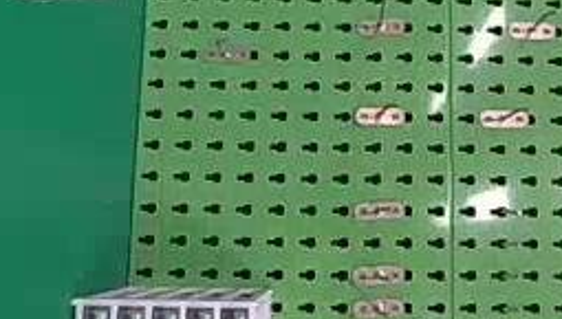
Prompt: Please determine whether pixel column 139, row 31 is closer to the camera than pixel column 89, row 229. (yes/no)
Response: No.

Prompt: What's the as-the-crow-flies distance from pixel column 510, row 113 to pixel column 349, row 102, in centimetres?
Response: Just about 25.8 centimetres.

Prompt: How far apart, point to point, are pixel column 375, row 267 and pixel column 139, row 31, in centimetres?
Response: They're about 52.8 centimetres apart.

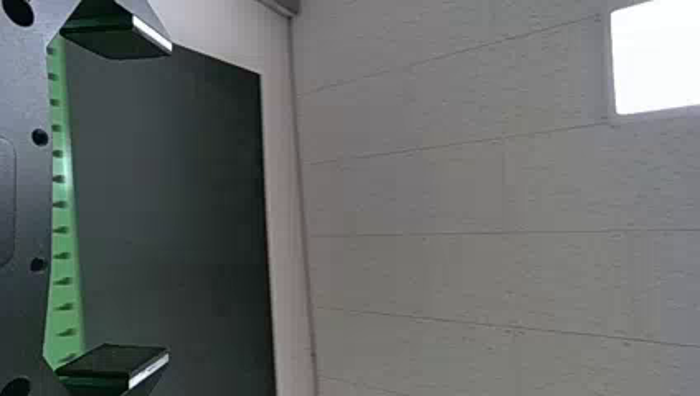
Prompt: Please determine whether pixel column 342, row 190 is closer to the camera than pixel column 180, row 360. (yes/no)
Response: No.

Prompt: What's the as-the-crow-flies distance from pixel column 342, row 190 to pixel column 364, row 261, in centimetres?
Response: Just about 28.6 centimetres.

Prompt: How far apart, point to point, are pixel column 565, row 38 and pixel column 575, row 169, in centimetres?
Response: They're about 37.3 centimetres apart.

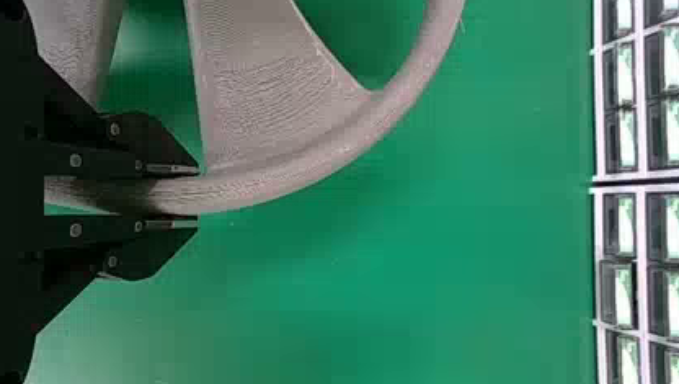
Prompt: Please determine whether pixel column 552, row 232 is closer to the camera than pixel column 312, row 151. (yes/no)
Response: No.

Prompt: What's the as-the-crow-flies distance from pixel column 312, row 151 to pixel column 609, row 46, in centimetres?
Response: Just about 46.9 centimetres.

Prompt: How far apart, point to point, are pixel column 591, row 147 and pixel column 552, row 232, in centimetres?
Response: They're about 12.6 centimetres apart.

